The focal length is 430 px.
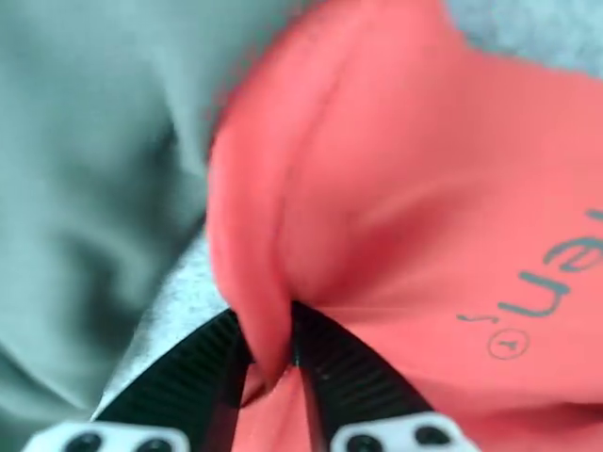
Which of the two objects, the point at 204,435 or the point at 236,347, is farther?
the point at 236,347

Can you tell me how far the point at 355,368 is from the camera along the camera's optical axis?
0.091m

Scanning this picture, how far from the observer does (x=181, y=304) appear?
0.112 meters

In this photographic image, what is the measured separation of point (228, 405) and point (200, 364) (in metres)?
0.011

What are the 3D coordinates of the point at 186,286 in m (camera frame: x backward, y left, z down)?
(-0.107, 0.026, 0.016)

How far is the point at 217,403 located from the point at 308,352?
0.076 feet

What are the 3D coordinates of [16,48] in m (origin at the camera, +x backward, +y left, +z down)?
(-0.066, 0.043, -0.027)

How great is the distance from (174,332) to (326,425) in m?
0.057

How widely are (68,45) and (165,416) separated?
66 mm

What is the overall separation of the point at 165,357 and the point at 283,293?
0.031m

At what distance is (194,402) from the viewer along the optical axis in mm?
83

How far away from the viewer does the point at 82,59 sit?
0.225 feet

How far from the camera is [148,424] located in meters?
0.078

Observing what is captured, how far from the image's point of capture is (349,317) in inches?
4.67

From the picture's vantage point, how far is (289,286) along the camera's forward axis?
109 millimetres

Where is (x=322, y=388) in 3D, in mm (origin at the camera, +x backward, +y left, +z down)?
(-86, -6, 33)

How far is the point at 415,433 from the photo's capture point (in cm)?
7.4

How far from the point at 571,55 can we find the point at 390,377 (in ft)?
0.220

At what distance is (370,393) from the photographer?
0.085 meters
